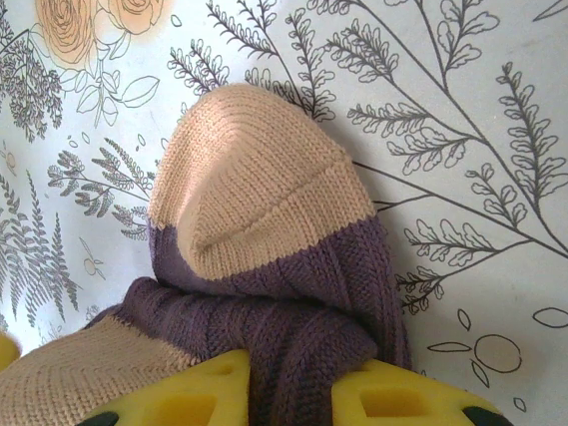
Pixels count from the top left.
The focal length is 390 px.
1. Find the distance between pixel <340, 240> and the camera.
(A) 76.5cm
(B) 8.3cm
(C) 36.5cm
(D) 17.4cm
B
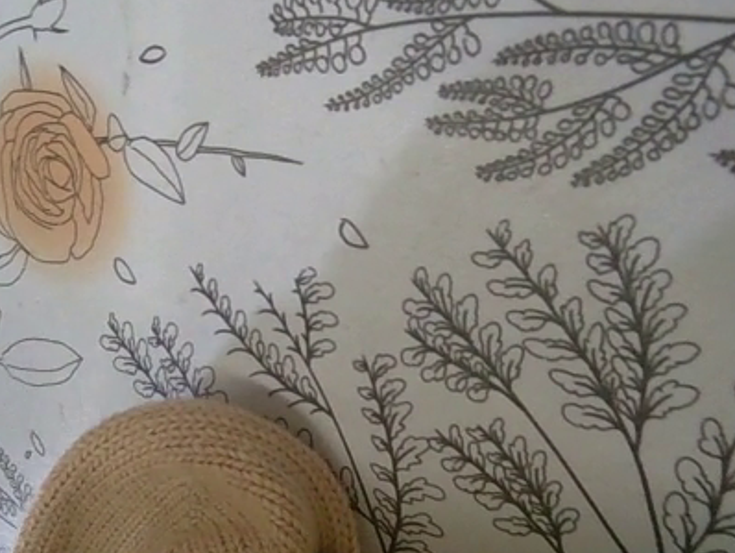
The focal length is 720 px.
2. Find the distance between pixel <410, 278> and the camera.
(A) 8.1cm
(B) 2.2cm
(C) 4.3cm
A
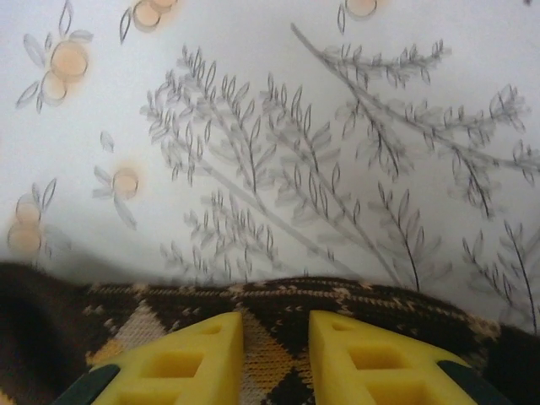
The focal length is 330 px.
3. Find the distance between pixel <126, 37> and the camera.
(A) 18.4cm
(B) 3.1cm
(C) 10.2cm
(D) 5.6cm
C
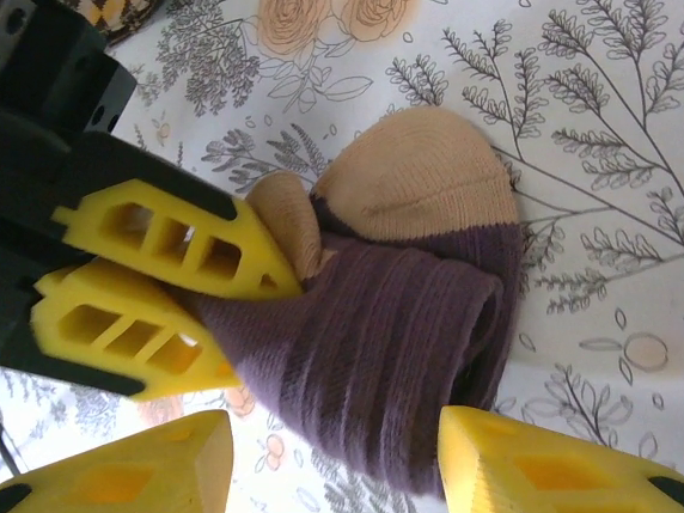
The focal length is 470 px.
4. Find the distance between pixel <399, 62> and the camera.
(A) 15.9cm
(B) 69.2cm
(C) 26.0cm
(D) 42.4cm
A
